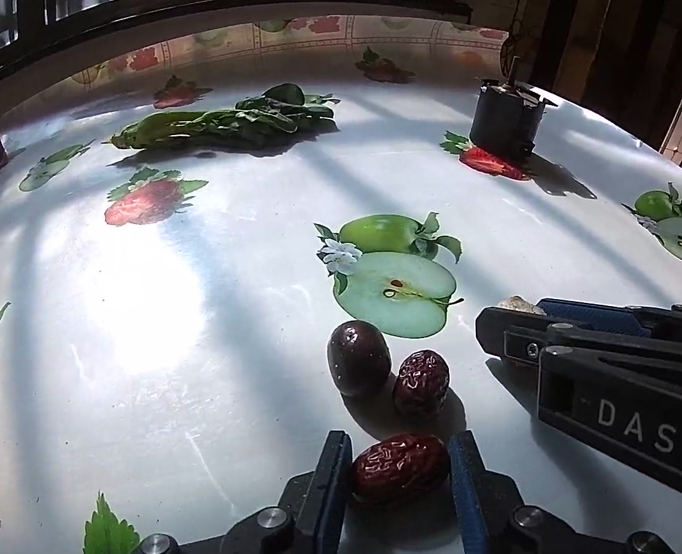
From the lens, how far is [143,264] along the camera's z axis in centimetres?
19.2

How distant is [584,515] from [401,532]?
0.068 meters

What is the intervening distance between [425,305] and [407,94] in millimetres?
340

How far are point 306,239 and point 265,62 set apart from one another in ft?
1.249

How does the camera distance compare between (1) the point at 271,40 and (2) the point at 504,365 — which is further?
(1) the point at 271,40

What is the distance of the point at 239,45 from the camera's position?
1.469ft

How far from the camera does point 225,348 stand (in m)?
0.154

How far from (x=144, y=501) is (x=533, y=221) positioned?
258 mm

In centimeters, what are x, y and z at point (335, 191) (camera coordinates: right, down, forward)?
(-0.5, -5.4, 24.6)

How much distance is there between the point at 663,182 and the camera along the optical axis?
0.275 metres

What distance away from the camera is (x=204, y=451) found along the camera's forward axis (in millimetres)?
121

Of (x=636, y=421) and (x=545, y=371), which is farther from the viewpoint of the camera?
(x=545, y=371)

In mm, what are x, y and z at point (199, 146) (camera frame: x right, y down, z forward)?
(-120, -112, 304)

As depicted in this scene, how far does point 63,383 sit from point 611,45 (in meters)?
1.413

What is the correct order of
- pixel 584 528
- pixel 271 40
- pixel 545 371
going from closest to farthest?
pixel 545 371
pixel 584 528
pixel 271 40

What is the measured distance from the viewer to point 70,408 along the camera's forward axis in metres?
0.129

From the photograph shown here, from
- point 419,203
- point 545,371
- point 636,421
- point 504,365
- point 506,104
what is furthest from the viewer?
point 506,104

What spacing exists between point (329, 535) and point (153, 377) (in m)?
0.102

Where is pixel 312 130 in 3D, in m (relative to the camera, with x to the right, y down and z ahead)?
(-0.028, -0.126, 0.323)

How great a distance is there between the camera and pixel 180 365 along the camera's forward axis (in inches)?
5.79

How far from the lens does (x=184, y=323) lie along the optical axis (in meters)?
0.163

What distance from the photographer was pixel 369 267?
0.193 m

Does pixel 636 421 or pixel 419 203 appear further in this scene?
pixel 419 203
